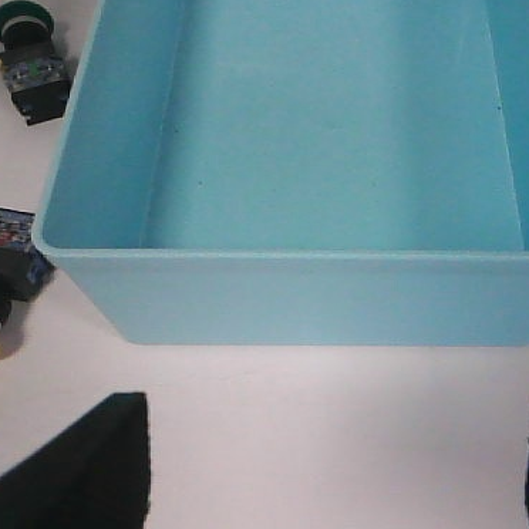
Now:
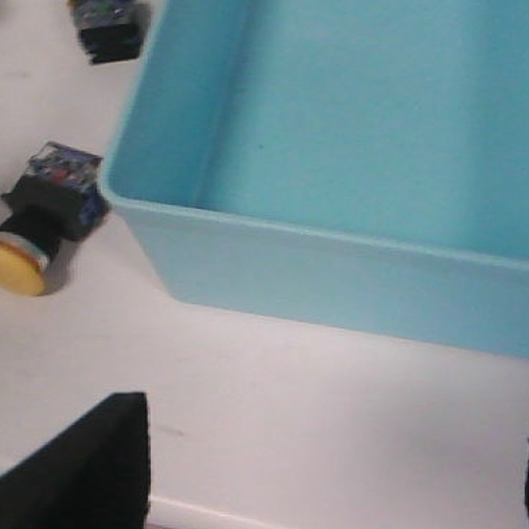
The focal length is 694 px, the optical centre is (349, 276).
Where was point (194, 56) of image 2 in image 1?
[119, 103]
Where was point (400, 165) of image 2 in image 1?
[338, 181]
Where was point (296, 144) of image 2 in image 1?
[235, 175]
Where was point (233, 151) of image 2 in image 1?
[174, 190]
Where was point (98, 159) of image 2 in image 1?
[35, 215]
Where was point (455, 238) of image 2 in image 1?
[400, 243]
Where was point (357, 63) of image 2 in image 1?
[286, 90]
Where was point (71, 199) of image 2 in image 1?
[17, 260]
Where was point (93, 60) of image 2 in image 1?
[28, 121]
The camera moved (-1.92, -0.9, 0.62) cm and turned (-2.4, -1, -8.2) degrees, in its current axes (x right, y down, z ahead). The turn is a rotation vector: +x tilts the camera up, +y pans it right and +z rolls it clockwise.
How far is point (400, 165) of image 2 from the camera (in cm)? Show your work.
Same point in image 1: (338, 181)
Lens distortion: small
With the camera's turn undone = (338, 181) rotated by (2.4, 1, 8.2) degrees = (366, 152)
Parallax in x = 366 - 400 = -34 px
Pixels from centre = 366 - 349 = 17 px
Depth = (focal length × move right - pixels from centre × move ahead) / parallax = (694 × (-1.92) - 17 × 0.62) / (-34) = (-1332.48 - 10.54) / (-34) = -1343.02 / (-34) = 39.5 cm
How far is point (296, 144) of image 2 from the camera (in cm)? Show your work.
Same point in image 1: (235, 175)
Lens distortion: small
With the camera's turn undone = (235, 175) rotated by (2.4, 1, 8.2) degrees = (264, 131)
Parallax in x = 264 - 296 = -32 px
Pixels from centre = 264 - 349 = -85 px
Depth = (focal length × move right - pixels from centre × move ahead) / parallax = (694 × (-1.92) - (-85) × 0.62) / (-32) = (-1332.48 - (-52.7)) / (-32) = -1279.78 / (-32) = 40.0 cm
